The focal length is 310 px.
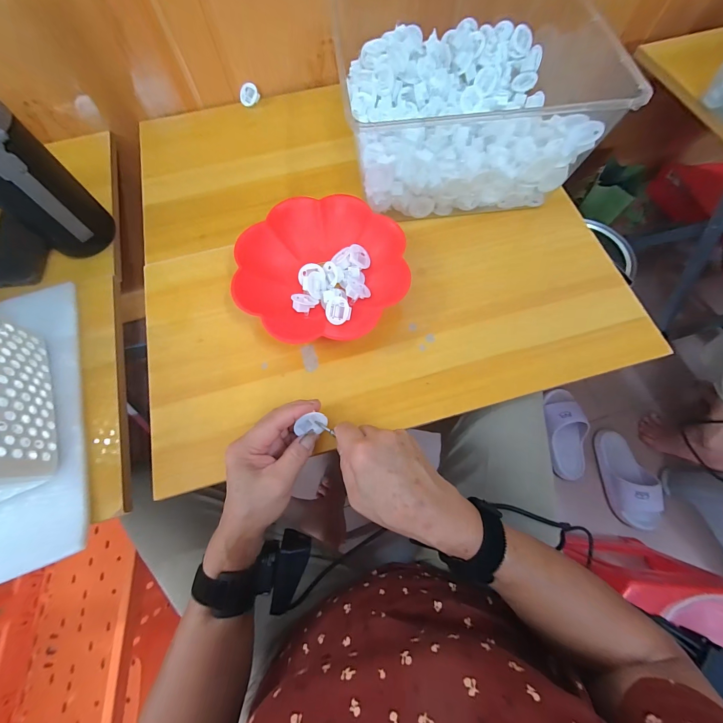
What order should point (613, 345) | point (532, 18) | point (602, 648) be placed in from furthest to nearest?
point (532, 18), point (613, 345), point (602, 648)

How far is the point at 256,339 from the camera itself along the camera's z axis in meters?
0.377

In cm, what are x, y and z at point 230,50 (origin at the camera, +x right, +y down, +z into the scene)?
(-19.7, -47.0, 47.3)

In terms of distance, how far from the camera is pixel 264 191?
1.520 feet

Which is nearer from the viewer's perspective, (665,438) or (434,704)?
(434,704)

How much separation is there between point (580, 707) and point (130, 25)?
2.728 feet

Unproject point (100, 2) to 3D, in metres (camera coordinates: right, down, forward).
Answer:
(-0.334, -0.460, 0.401)

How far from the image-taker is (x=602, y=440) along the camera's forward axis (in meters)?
0.780

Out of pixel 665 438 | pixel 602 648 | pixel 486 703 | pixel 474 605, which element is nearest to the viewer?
pixel 486 703

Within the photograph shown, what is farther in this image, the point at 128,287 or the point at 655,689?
the point at 128,287

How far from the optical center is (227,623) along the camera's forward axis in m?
0.263

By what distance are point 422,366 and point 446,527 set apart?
0.174 metres

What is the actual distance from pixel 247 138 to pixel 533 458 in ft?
2.025

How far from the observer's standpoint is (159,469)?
329 mm

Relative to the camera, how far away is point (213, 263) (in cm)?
41.8

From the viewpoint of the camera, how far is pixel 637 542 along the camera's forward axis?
0.725 m

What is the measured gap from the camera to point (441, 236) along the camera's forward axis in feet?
1.405

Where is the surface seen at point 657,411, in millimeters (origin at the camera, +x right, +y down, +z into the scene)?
(755, 128, 798)

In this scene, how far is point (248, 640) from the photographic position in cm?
27.8

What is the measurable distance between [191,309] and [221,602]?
31.3 centimetres

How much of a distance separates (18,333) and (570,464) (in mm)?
1022

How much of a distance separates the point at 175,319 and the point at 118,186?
0.276 meters

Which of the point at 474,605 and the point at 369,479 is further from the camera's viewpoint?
the point at 474,605
